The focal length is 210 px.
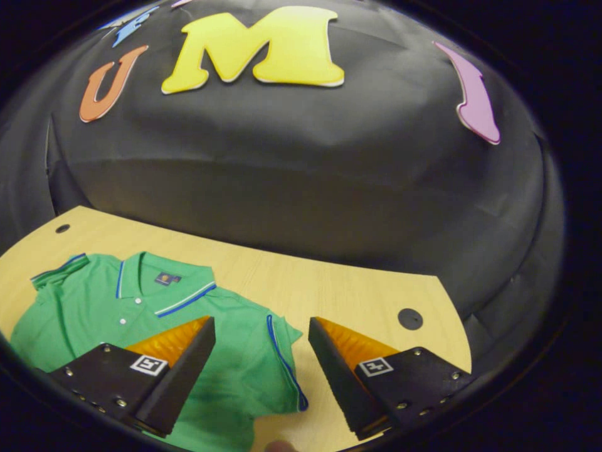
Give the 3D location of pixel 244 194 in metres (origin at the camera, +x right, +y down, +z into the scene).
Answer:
(-0.098, -0.062, 0.336)

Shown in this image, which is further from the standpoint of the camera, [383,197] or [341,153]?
[383,197]

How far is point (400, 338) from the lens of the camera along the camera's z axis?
219 millimetres

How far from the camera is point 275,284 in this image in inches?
11.51

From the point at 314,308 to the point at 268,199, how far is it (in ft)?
0.698

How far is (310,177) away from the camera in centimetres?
31.4

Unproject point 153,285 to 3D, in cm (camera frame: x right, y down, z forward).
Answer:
(-21.9, 10.4, 23.1)

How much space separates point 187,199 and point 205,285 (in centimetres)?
20.7

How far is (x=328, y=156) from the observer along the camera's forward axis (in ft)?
0.969

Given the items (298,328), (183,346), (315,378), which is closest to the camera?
(183,346)

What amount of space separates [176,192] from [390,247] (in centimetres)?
44.5

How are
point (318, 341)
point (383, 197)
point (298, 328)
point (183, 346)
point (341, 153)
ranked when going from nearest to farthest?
point (183, 346) → point (318, 341) → point (298, 328) → point (341, 153) → point (383, 197)

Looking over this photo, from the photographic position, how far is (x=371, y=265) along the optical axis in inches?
15.54

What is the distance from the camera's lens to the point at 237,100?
0.261 m

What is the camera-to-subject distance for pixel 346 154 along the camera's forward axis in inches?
11.46

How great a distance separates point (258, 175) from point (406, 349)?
15.04 inches

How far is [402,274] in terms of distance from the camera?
369 mm

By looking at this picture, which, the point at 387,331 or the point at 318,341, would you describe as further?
the point at 387,331

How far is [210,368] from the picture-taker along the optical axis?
143 millimetres

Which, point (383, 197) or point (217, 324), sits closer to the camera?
point (217, 324)

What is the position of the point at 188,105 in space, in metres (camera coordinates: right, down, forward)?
(-0.191, -0.259, 0.261)

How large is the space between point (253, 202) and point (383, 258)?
286 millimetres

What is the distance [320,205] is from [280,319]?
21.1cm
